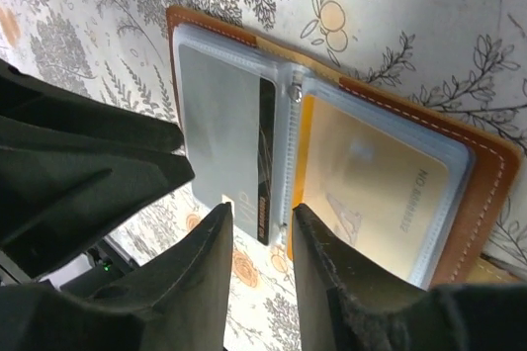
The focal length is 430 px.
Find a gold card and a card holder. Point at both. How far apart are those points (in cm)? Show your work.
Gold card: pixel (375, 181), depth ≈ 13.9 cm
Card holder: pixel (302, 136), depth ≈ 15.6 cm
Difference across the image ≈ 2.7 cm
Depth difference = 15.6 - 13.9 = 1.7 cm
Straight-line distance = sqrt(difference across the image^2 + depth difference^2) = sqrt(2.7^2 + 1.7^2) = 3.2 cm
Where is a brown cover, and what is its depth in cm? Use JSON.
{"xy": [462, 267], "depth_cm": 13.2}
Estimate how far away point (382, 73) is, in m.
0.13
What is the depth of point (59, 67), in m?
0.38
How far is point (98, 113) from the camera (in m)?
0.19
